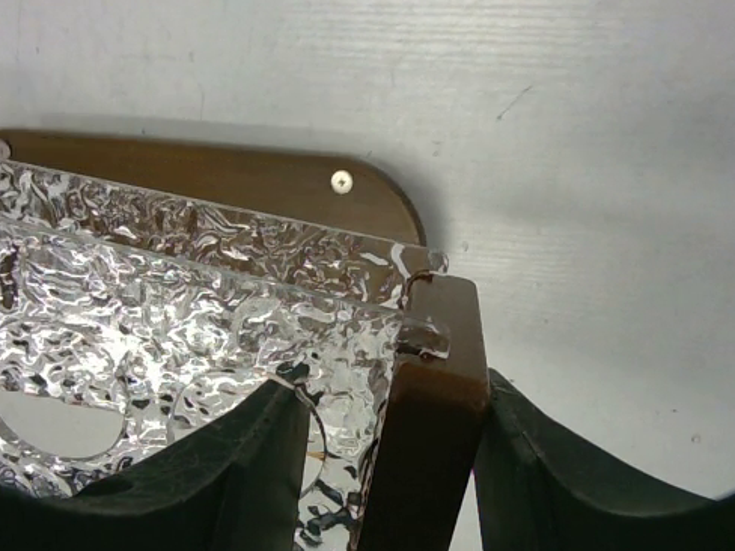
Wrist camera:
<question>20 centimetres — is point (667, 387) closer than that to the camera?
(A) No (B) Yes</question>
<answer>A</answer>
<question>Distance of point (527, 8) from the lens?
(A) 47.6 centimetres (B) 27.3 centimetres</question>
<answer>B</answer>
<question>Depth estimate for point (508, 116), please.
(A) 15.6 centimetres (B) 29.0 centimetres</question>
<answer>B</answer>
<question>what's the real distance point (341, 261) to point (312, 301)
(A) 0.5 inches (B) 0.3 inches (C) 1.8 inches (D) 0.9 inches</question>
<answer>C</answer>
